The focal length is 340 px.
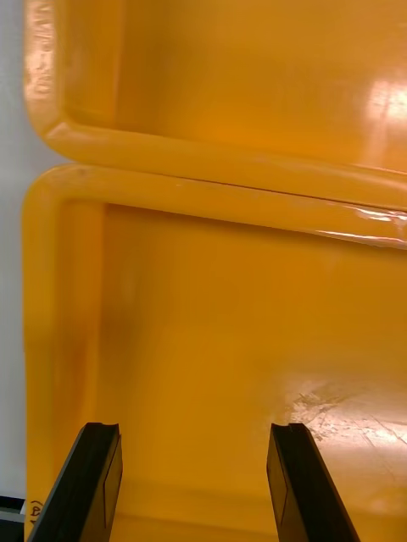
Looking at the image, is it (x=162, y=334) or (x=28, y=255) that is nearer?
(x=28, y=255)

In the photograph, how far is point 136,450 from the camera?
0.869 ft

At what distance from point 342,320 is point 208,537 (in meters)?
0.22

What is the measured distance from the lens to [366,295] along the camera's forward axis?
0.728ft

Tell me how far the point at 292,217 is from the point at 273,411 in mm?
168

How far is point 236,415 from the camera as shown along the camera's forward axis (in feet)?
0.83

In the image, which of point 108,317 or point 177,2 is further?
point 108,317

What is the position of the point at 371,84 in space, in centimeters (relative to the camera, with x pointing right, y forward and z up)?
(9.8, 18.5, 10.4)

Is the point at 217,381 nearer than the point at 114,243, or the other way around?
the point at 114,243

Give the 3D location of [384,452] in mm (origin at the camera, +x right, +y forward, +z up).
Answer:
(147, 258, -142)

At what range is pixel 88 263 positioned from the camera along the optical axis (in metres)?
0.20

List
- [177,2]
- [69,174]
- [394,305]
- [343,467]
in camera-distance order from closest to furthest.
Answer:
[69,174]
[177,2]
[394,305]
[343,467]

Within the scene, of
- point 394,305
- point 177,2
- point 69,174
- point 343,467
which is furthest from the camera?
point 343,467

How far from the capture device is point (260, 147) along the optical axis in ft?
0.65

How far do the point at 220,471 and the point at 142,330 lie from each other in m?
0.14

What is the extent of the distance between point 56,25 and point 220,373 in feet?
0.71

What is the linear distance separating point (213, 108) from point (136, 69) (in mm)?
48

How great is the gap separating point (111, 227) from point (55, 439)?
0.13 m

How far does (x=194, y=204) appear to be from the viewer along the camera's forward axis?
0.472ft

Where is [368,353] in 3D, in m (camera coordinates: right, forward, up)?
(0.121, 0.234, -0.058)

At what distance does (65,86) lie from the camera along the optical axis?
0.438 feet

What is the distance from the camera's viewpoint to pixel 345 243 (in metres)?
0.21

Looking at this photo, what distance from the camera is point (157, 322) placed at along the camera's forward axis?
0.23 meters
